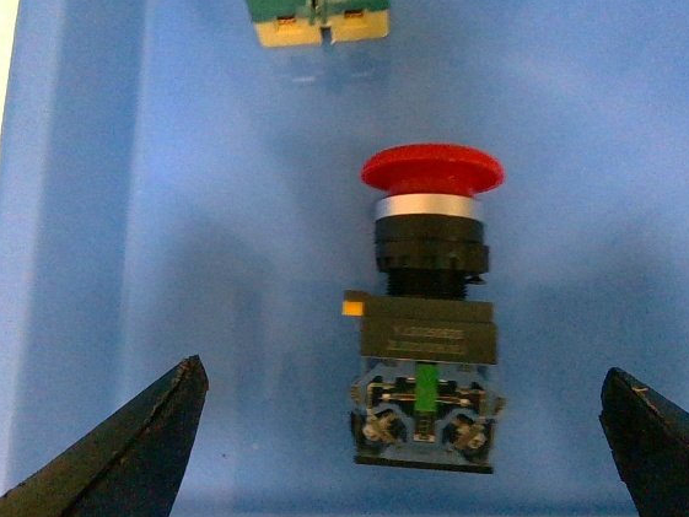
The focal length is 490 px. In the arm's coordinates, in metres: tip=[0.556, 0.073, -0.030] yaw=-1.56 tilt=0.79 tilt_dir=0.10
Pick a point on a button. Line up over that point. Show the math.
Button: at (428, 314)
Spot straight below the gripper: (393, 366)
Error right in the image ≈ 0.008 m
Error up in the image ≈ 0.012 m
Image right, in the arm's axes = (cos(yaw), sin(yaw)) = (cos(-1.56), sin(-1.56)) = (0.011, -1.000)
Image up, in the arm's axes = (-sin(yaw), cos(yaw)) = (1.000, 0.011)
Move = error right × image right + error up × image up = 0.008 × (0.011, -1.000) + 0.012 × (1.000, 0.011) = (0.012, -0.008) m
Goal = tip + move = (0.556, 0.073) + (0.012, -0.008) = (0.568, 0.065) m
Length of the move = √(0.012² + (-0.008)²) = 0.014 m
Lined up before the move (within 0.02 m)? 0.014 < 0.02, so yes
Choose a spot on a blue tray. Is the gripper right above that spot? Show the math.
Blue tray: at (107, 267)
Spot straight below the gripper: (393, 366)
Error right in the image ≈ -0.087 m
Error up in the image ≈ 0.030 m
Image right, in the arm's axes = (cos(yaw), sin(yaw)) = (cos(-1.56), sin(-1.56)) = (0.011, -1.000)
Image up, in the arm's axes = (-sin(yaw), cos(yaw)) = (1.000, 0.011)
Move = error right × image right + error up × image up = -0.087 × (0.011, -1.000) + 0.030 × (1.000, 0.011) = (0.029, 0.087) m
Goal = tip + move = (0.556, 0.073) + (0.029, 0.087) = (0.585, 0.160) m
Length of the move = √(0.029² + 0.087²) = 0.092 m
Lined up (within 0.02 m)? 0.092 ≥ 0.02, so no
